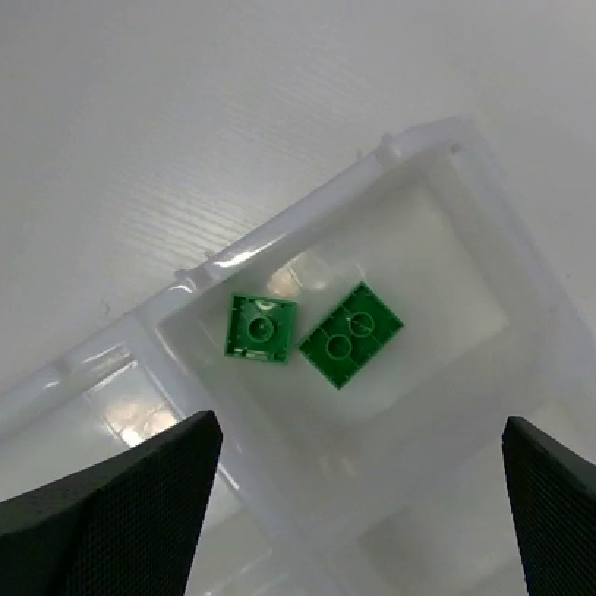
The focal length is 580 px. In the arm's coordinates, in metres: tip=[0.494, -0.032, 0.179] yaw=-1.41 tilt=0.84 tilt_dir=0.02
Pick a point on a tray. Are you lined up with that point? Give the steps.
Tray: at (421, 147)
Spot straight below the gripper: (330, 375)
Gap right in the picture ≈ 0.036 m
Gap up in the picture ≈ 0.101 m
Picture right, in the arm's axes = (cos(yaw), sin(yaw)) = (cos(-1.41), sin(-1.41)) = (0.160, -0.987)
Picture up, in the arm's axes = (-sin(yaw), cos(yaw)) = (0.987, 0.160)
Move = gap right × picture right + gap up × picture up = 0.036 × (0.160, -0.987) + 0.101 × (0.987, 0.160) = (0.105, -0.019) m
Goal = tip + move = (0.494, -0.032) + (0.105, -0.019) = (0.599, -0.051) m
Distance to move = √(0.105² + (-0.019)²) = 0.107 m
Lined up (within 0.02 m)? 0.107 ≥ 0.02, so no
